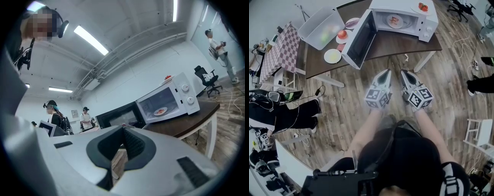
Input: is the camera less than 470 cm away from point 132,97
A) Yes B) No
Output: A
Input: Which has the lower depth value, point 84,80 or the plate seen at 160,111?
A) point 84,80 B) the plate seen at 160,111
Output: B
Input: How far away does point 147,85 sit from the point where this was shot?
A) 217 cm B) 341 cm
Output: A
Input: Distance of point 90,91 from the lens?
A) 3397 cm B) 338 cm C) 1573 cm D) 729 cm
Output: B
